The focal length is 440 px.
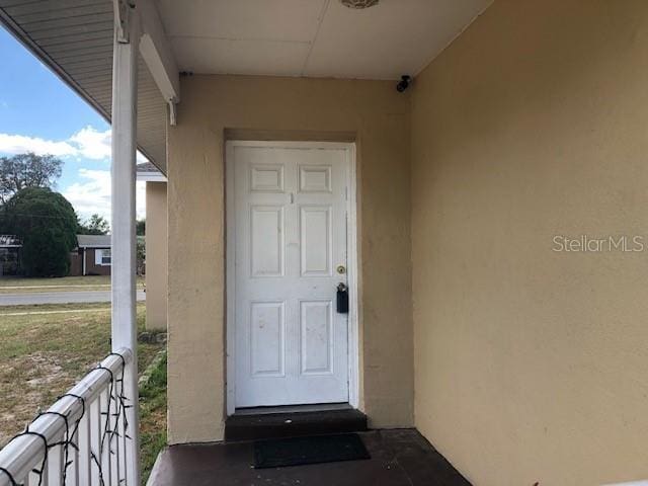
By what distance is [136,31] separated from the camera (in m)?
1.79

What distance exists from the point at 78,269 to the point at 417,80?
2.41 m

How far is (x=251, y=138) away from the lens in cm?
308

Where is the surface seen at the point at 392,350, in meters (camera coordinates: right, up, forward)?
(0.47, -0.75, 3.04)

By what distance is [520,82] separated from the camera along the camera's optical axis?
1890 millimetres

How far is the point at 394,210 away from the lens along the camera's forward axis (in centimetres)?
306

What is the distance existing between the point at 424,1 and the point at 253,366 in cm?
245

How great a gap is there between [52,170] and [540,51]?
5.93 ft

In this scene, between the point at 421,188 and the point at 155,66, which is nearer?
the point at 155,66

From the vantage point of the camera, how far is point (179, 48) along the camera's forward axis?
253 centimetres

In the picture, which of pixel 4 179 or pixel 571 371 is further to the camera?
pixel 571 371

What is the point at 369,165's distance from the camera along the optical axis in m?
3.04

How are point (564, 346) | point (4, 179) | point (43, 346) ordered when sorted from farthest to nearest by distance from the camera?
1. point (564, 346)
2. point (43, 346)
3. point (4, 179)

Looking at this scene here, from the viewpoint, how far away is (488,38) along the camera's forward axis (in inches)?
83.8

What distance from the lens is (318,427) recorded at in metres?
2.90

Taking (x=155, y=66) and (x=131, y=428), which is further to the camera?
(x=155, y=66)

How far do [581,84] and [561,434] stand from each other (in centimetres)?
129

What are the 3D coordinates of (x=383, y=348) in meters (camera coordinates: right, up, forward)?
(0.41, -0.73, 3.03)

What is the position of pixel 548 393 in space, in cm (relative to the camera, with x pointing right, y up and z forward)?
(89, -60, 174)

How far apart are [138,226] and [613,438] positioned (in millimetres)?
1977

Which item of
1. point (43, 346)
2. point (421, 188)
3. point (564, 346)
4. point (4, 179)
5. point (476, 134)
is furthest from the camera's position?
point (421, 188)

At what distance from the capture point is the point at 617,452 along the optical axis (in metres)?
1.41

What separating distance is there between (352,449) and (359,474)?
27 cm
